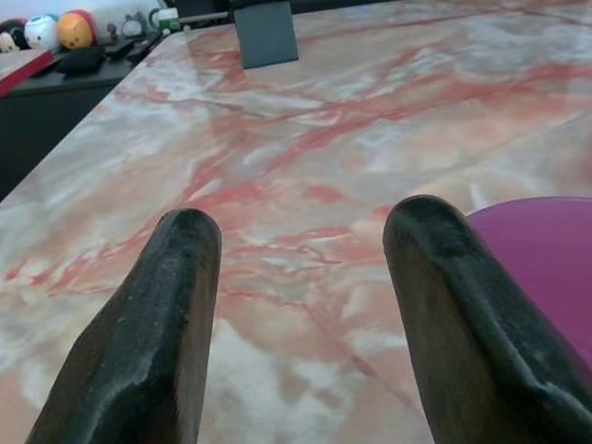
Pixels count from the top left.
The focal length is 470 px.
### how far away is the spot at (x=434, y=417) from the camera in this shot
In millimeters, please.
Approximately 85 mm.

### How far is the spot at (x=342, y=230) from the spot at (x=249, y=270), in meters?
Somewhere around 0.057 m.

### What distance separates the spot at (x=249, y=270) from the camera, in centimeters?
Maybe 24.5 cm.

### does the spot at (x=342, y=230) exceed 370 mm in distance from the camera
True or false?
False

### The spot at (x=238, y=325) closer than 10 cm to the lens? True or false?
False

